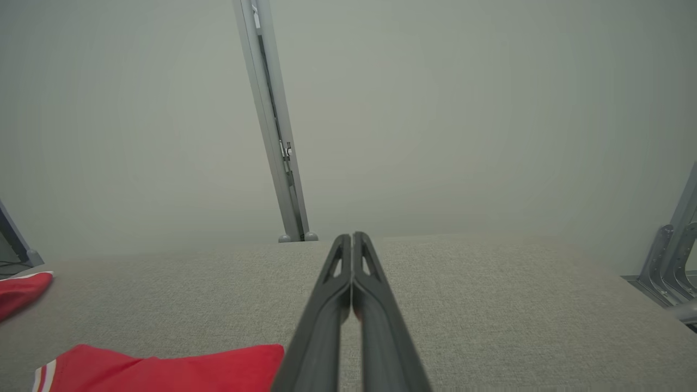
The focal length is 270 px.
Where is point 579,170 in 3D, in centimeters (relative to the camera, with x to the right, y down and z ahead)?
(54.4, -11.1, 61.8)

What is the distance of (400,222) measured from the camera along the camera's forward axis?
2.400ft

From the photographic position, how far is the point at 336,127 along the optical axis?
2.118 feet

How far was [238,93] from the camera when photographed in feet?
2.06

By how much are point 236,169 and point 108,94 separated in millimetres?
360

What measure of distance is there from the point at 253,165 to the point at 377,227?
368mm

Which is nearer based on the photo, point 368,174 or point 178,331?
point 178,331

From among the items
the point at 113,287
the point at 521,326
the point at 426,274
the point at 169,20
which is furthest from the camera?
the point at 169,20

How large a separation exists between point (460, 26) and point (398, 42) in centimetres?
12.6

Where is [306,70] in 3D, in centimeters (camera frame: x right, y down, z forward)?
(-9.2, -32.9, 60.1)

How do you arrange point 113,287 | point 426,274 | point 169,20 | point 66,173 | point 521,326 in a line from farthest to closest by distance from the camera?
1. point 66,173
2. point 169,20
3. point 113,287
4. point 426,274
5. point 521,326

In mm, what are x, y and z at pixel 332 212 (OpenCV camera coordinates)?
(-43, -14, 742)

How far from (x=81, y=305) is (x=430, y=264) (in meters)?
0.48

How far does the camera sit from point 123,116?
67.2 cm

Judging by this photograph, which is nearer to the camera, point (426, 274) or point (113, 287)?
point (426, 274)

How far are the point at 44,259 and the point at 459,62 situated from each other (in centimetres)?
144.5

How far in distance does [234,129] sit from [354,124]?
0.29m

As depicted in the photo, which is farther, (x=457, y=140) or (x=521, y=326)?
(x=457, y=140)

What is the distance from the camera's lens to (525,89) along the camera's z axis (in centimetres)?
56.5

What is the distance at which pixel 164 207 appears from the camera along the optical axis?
2.538 ft

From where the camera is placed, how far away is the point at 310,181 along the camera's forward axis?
71.1 cm

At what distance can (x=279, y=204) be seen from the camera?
74.0cm

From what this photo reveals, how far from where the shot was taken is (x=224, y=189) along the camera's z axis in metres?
0.73
